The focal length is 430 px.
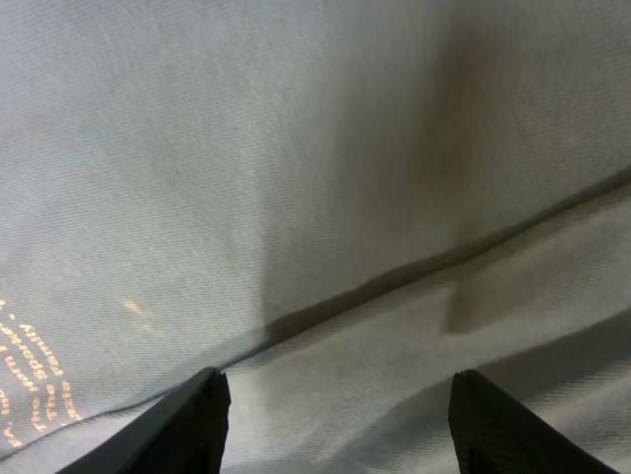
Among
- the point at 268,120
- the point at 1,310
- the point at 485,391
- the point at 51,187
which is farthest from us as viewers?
the point at 1,310

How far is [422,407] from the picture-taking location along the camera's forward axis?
0.125 m

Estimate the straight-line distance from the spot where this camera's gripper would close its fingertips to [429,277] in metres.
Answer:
0.037

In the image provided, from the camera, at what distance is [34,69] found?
0.110 metres

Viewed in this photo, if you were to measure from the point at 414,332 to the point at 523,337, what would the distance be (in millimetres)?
28

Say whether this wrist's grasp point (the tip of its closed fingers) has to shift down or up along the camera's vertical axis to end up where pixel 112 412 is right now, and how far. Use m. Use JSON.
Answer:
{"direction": "down", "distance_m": 0.030}

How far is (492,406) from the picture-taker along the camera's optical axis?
7.1 cm

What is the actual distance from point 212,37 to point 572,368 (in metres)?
0.120

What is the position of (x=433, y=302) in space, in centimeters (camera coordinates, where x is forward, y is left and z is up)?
(11.0, -3.1, -1.7)

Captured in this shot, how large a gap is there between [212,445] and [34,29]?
0.105m

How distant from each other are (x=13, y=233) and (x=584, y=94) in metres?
0.158

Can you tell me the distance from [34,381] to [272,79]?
14.3cm

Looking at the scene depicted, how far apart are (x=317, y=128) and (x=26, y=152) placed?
83mm

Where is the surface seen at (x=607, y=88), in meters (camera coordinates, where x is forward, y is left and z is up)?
(0.082, -0.059, 0.030)

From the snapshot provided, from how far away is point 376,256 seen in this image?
0.358 ft

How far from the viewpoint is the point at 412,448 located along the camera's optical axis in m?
0.133

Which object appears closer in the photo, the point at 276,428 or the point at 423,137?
the point at 423,137

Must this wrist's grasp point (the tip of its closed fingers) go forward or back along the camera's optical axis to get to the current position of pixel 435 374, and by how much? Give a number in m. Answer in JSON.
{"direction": "forward", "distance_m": 0.025}

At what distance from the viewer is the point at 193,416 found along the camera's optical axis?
77 mm

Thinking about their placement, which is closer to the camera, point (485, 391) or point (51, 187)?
point (485, 391)

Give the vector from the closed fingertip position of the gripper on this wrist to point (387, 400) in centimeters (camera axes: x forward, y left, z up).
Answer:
(3.3, -1.7, -1.5)

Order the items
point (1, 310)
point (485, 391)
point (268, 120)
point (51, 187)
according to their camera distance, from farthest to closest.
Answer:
point (1, 310)
point (51, 187)
point (268, 120)
point (485, 391)

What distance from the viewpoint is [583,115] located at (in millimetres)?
85

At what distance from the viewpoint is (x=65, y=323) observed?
14.5 cm

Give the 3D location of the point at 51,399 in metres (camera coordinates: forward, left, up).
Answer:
(0.163, 0.098, -0.061)

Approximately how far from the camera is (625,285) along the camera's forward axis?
97 millimetres
